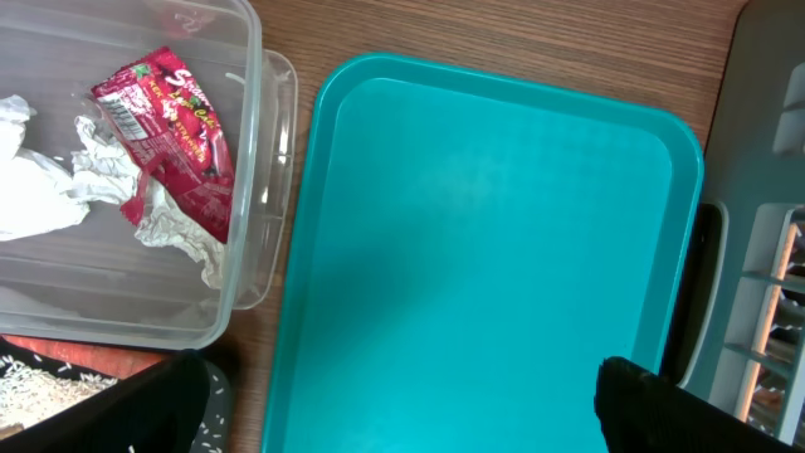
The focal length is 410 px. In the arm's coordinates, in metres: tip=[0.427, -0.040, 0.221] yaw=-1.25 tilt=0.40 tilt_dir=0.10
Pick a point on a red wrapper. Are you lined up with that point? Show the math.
Red wrapper: at (152, 100)
Going straight down, the gripper lands at: (375, 252)
Offset right in the image: about -0.149 m
Offset up in the image: about 0.105 m
Image right, in the arm's axes = (cos(yaw), sin(yaw)) = (cos(-1.25), sin(-1.25)) = (0.315, -0.949)
Image up, in the arm's axes = (-sin(yaw), cos(yaw)) = (0.949, 0.315)
Move = offset right * image right + offset up * image up = -0.149 * (0.315, -0.949) + 0.105 * (0.949, 0.315) = (0.053, 0.174) m
Goal = tip + move = (0.427, -0.040) + (0.053, 0.174) = (0.480, 0.134) m
Length of the move = sqrt(0.053^2 + 0.174^2) = 0.182 m
Lined up (within 0.02 m)? 0.182 >= 0.02, so no
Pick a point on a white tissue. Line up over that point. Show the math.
White tissue: at (40, 209)
Going straight down, the gripper lands at: (375, 252)
Offset right in the image: about -0.230 m
Offset up in the image: about 0.032 m
Image right, in the arm's axes = (cos(yaw), sin(yaw)) = (cos(-1.25), sin(-1.25)) = (0.315, -0.949)
Image up, in the arm's axes = (-sin(yaw), cos(yaw)) = (0.949, 0.315)
Move = offset right * image right + offset up * image up = -0.230 * (0.315, -0.949) + 0.032 * (0.949, 0.315) = (-0.042, 0.228) m
Goal = tip + move = (0.427, -0.040) + (-0.042, 0.228) = (0.385, 0.188) m
Length of the move = sqrt((-0.042)^2 + 0.228^2) = 0.232 m
Lined up already (within 0.02 m)? 0.232 >= 0.02, so no
